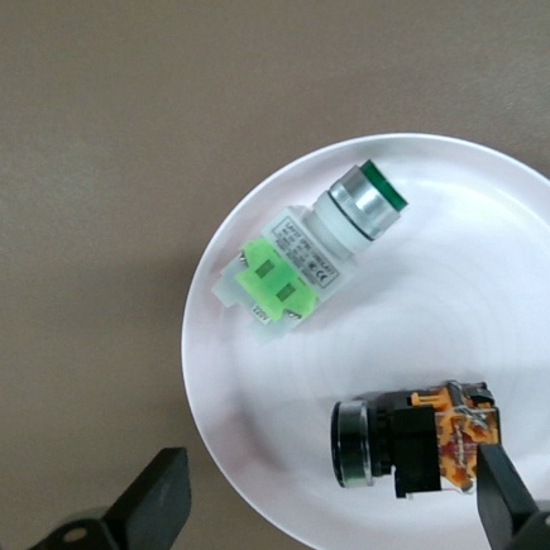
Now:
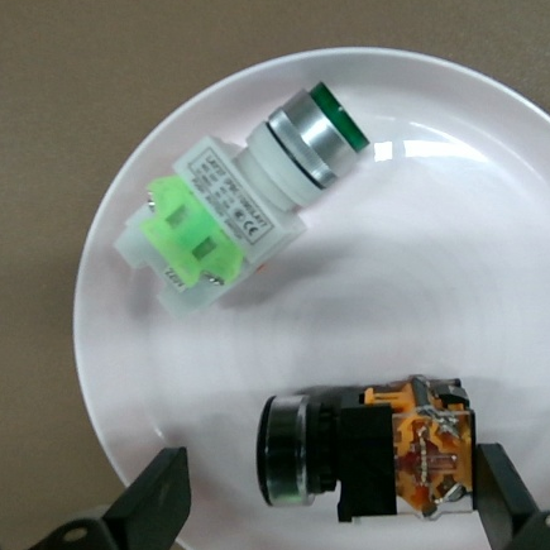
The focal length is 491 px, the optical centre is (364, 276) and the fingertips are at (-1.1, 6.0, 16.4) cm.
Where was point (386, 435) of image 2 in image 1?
[431, 429]
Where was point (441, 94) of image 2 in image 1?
[463, 161]
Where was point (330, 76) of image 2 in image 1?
[375, 151]
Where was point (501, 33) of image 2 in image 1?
[507, 108]
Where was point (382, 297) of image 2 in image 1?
[420, 319]
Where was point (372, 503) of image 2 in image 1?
[421, 483]
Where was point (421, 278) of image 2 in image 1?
[451, 303]
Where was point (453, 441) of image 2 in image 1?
[483, 432]
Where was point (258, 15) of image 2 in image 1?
[313, 102]
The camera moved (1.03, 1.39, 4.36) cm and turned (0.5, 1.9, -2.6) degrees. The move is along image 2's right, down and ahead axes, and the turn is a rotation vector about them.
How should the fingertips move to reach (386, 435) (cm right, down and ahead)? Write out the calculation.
Match in image 1: (431, 429)
Lens distortion: small
Corrected for the turn = (431, 429) rotated by (-0.5, -1.9, 2.6) degrees = (408, 436)
Disparity in x = 408 - 386 = 22 px
Pixels from centre = 408 - 364 = 44 px
Depth = (focal length × move right - pixels from centre × move ahead) / disparity = (491 × 1.03 - 44 × 4.36) / 22 = (505.73 - 191.84) / 22 = 313.89 / 22 = 14.3 cm
Right of the camera = (x - centre x) × depth / focal length = (386 - 364) × 14.3 / 491 = 0.6 cm
Down from the camera = (y - centre y) × depth / focal length = (435 - 276) × 14.3 / 491 = 4.6 cm
From the fingertips = (right, down, depth) - fingertips = (0.6, 4.6, 14.3) - (-1.1, 6.0, 16.4) = (1.7, -1.4, -2.1) cm
Between the fingers? maybe
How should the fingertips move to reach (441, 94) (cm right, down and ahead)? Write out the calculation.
Match in image 1: (463, 161)
Lens distortion: small
Corrected for the turn = (463, 161) rotated by (-0.5, -1.9, 2.6) degrees = (451, 170)
Disparity in y = 170 - 94 = 76 px
Pixels from centre = 170 - 276 = -106 px
Depth = (focal length × move down - pixels from centre × move ahead) / disparity = (491 × 1.39 - (-106) × 4.36) / 76 = (682.49 - (-462.16)) / 76 = 1144.65 / 76 = 15.1 cm
Right of the camera = (x - centre x) × depth / focal length = (441 - 364) × 15.1 / 491 = 2.4 cm
Down from the camera = (y - centre y) × depth / focal length = (94 - 276) × 15.1 / 491 = -5.6 cm
From the fingertips = (right, down, depth) - fingertips = (2.4, -5.6, 15.1) - (-1.1, 6.0, 16.4) = (3.5, -11.6, -1.3) cm
Between the fingers? no
